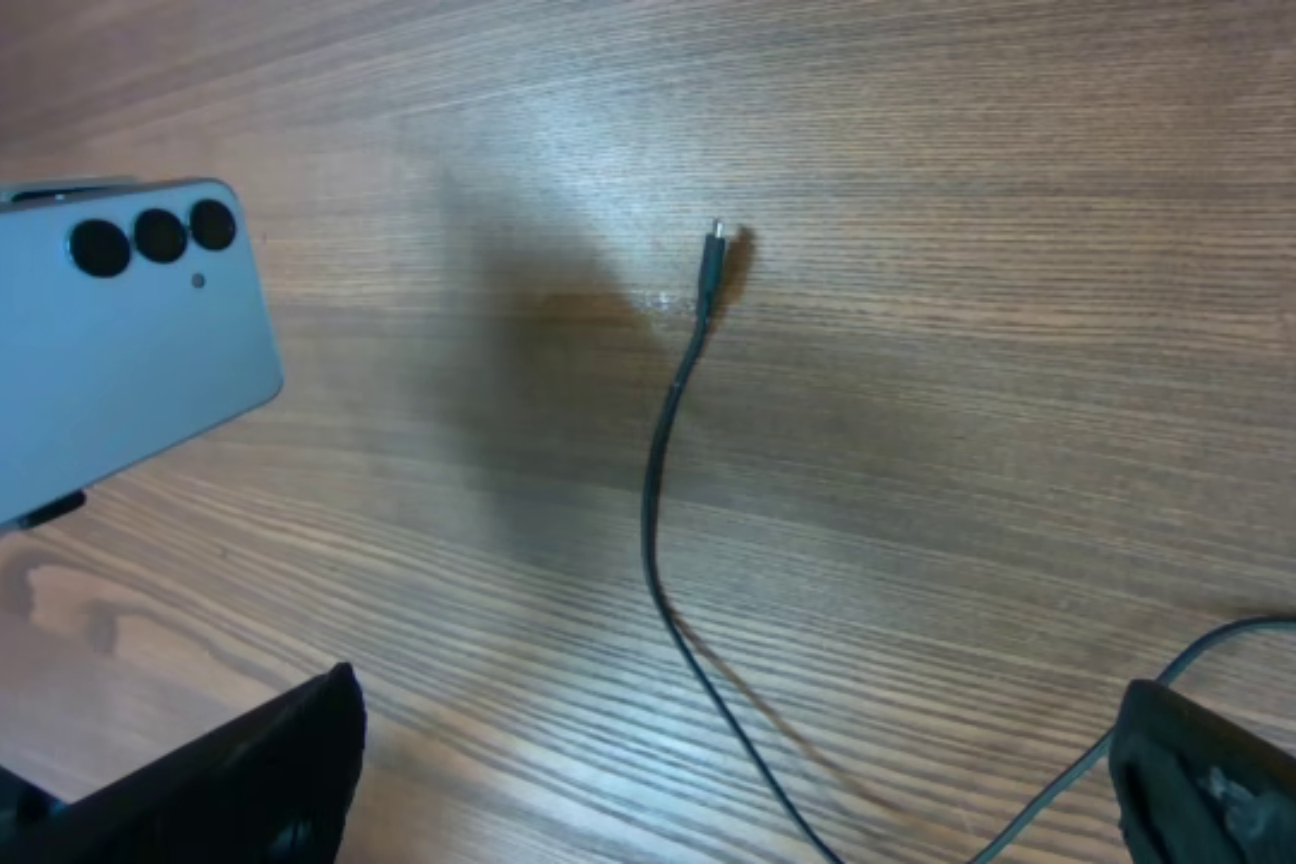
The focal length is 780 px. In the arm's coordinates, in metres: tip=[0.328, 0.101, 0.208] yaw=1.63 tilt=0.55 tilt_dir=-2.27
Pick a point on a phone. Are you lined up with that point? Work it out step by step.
Phone: at (130, 358)
Where the gripper would land: (974, 491)
Offset right in the picture ≈ -0.194 m
Offset up in the picture ≈ 0.048 m
Picture right, in the arm's axes = (cos(yaw), sin(yaw)) = (cos(1.63), sin(1.63)) = (-0.059, 0.998)
Picture up, in the arm's axes = (-sin(yaw), cos(yaw)) = (-0.998, -0.059)
Move = offset right * picture right + offset up * picture up = -0.194 * (-0.059, 0.998) + 0.048 * (-0.998, -0.059) = (-0.036, -0.196) m
Target = tip + move = (0.328, 0.101) + (-0.036, -0.196) = (0.292, -0.095) m
Distance to move = sqrt((-0.036)^2 + (-0.196)^2) = 0.199 m
Lined up (within 0.02 m)? 0.199 >= 0.02, so no
